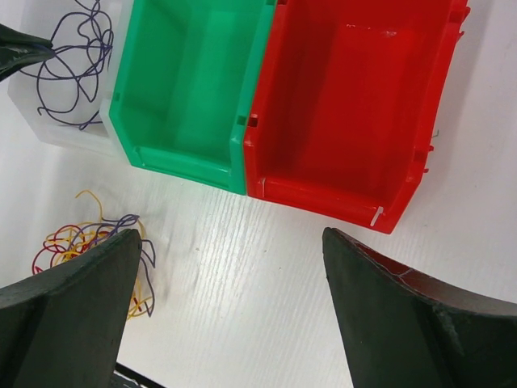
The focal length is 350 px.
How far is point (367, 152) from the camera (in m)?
0.303
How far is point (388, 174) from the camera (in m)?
0.281
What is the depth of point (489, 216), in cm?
27.4
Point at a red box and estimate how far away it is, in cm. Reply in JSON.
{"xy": [356, 62], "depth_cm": 30.5}
